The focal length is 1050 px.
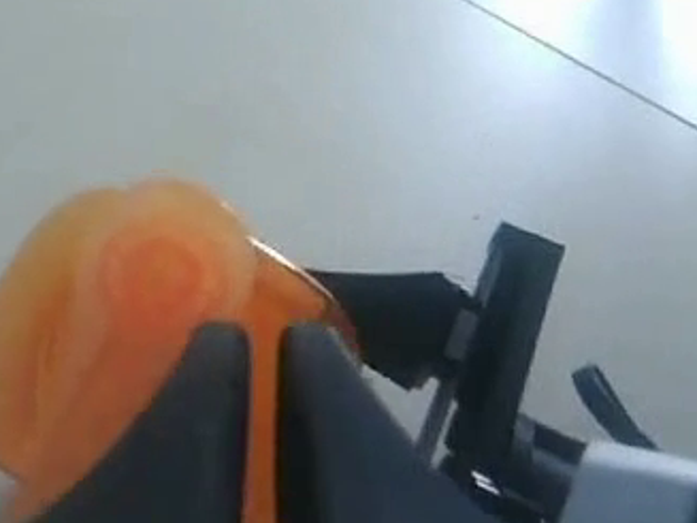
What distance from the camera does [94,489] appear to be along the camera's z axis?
0.08 meters

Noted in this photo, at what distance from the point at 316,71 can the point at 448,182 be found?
10.5 cm

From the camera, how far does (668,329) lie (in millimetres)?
560

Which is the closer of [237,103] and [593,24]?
[237,103]

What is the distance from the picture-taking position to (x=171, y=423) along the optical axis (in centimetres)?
9.2

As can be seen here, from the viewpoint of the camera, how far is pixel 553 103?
0.66 m

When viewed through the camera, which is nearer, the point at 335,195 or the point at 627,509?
the point at 627,509

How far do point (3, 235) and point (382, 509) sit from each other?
17.20 inches

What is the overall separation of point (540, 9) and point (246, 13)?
0.22 metres

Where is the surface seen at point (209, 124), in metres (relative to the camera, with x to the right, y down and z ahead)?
(-0.075, -0.074, 0.561)

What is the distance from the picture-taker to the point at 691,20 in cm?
77.2

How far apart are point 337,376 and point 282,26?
0.55m

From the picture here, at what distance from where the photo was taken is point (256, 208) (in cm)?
53.1

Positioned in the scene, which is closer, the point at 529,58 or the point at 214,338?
the point at 214,338

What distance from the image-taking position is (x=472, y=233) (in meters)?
0.56

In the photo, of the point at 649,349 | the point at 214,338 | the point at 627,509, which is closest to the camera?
the point at 214,338

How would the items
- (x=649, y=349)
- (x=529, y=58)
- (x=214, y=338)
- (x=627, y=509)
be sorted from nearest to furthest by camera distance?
1. (x=214, y=338)
2. (x=627, y=509)
3. (x=649, y=349)
4. (x=529, y=58)

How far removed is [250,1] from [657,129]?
0.27 m

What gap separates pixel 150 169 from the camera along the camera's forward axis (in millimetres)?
529

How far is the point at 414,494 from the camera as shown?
3.27 inches

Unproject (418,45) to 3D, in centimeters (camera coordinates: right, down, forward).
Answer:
(4.5, -13.6, 65.6)

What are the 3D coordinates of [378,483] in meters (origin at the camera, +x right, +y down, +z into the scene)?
(0.002, 0.017, 0.084)

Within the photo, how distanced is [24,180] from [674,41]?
1.540ft
